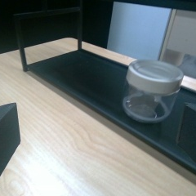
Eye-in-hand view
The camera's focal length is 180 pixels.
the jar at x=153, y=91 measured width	72 millimetres.
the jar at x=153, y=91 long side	104 millimetres.
